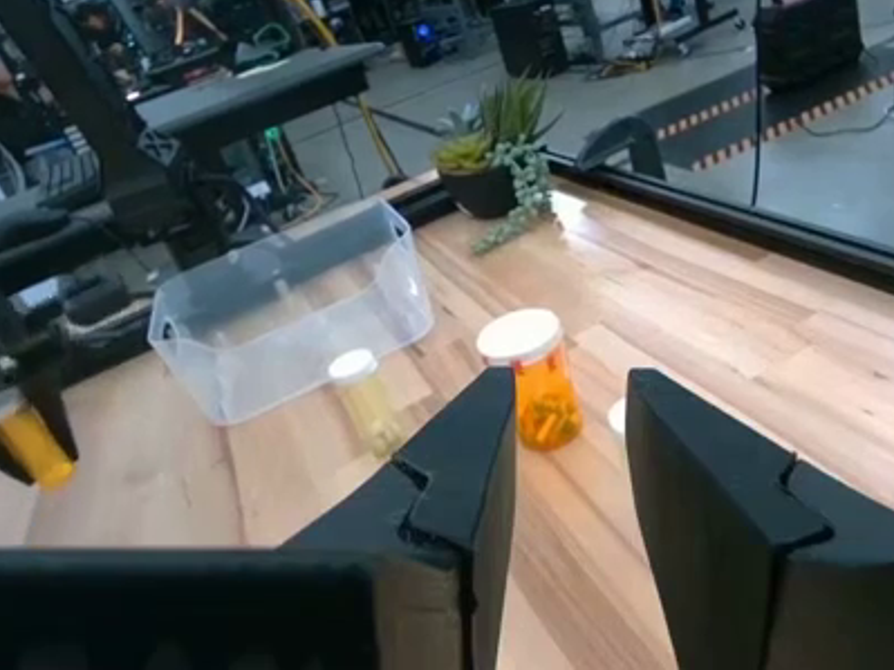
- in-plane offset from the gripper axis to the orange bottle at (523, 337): Left: 0.005 m and down: 0.112 m.
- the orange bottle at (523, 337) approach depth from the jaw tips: 0.254 m.
